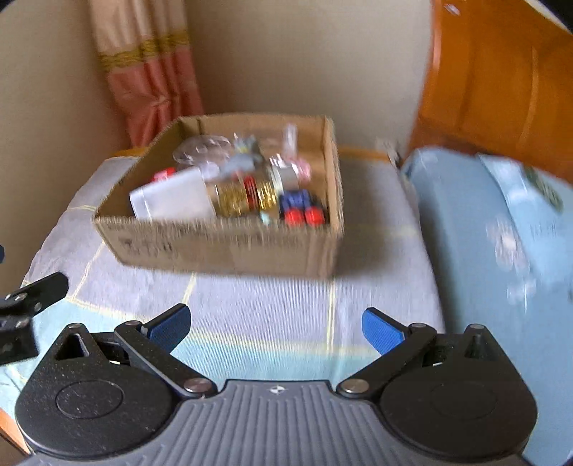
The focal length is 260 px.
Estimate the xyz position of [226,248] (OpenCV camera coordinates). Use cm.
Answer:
(-4.6, 0.3, 24.0)

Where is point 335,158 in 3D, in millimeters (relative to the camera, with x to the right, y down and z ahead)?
(66, -100, 291)

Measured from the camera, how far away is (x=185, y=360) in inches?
8.72

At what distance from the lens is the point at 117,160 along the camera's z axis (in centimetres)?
44.1

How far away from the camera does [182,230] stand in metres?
0.23

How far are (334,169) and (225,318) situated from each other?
0.19 m

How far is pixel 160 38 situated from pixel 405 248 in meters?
0.73

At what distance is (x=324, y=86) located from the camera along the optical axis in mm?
779

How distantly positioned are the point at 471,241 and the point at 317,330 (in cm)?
42.1

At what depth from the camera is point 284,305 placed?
259mm

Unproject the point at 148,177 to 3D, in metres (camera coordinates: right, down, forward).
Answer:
(-0.178, -0.094, 0.330)

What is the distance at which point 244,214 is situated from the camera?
0.961ft

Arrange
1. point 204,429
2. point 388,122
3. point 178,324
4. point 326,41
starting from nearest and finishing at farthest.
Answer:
point 204,429, point 178,324, point 326,41, point 388,122

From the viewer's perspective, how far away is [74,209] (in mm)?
352

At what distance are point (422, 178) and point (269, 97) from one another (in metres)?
0.59

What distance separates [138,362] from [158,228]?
0.18 m

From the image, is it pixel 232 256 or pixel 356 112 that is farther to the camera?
pixel 356 112

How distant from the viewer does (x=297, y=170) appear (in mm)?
331

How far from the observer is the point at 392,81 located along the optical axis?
2.310 feet

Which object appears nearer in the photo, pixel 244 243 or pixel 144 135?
pixel 244 243

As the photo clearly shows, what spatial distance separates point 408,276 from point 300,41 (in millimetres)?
797

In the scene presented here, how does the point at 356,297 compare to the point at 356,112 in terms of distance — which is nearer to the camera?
the point at 356,297

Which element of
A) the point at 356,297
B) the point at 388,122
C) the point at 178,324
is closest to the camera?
the point at 178,324
